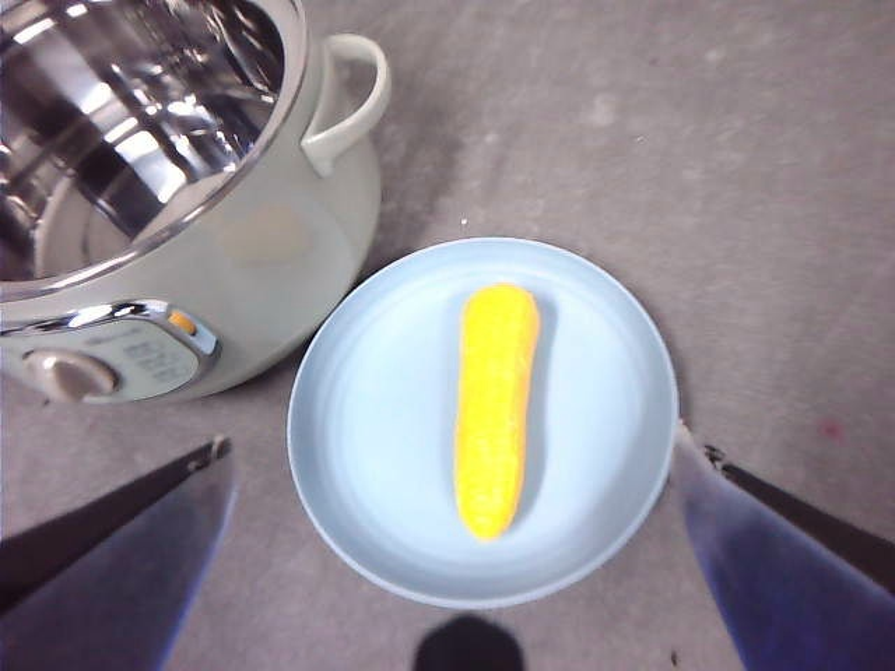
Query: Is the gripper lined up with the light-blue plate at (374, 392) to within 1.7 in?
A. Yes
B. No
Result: B.
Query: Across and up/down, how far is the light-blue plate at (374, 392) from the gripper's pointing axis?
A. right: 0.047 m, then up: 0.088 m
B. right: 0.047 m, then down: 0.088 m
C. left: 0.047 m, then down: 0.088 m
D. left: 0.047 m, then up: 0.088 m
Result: C.
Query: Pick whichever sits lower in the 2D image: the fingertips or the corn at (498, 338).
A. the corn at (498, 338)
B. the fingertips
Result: B.
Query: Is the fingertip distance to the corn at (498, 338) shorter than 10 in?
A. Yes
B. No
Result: A.
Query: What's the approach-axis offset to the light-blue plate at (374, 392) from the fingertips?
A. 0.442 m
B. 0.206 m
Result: B.
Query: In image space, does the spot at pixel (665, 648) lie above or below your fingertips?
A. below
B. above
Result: A.
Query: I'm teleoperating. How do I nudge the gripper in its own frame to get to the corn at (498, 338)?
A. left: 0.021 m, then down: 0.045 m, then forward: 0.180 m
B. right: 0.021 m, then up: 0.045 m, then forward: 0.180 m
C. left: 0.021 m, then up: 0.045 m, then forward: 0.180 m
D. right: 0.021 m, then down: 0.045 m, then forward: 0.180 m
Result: D.
